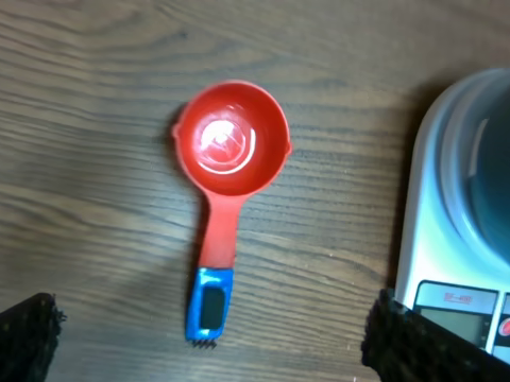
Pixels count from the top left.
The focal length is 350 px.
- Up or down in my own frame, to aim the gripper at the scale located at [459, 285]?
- Down
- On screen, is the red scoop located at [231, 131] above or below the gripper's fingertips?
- Above
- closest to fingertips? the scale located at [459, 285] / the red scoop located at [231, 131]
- The red scoop
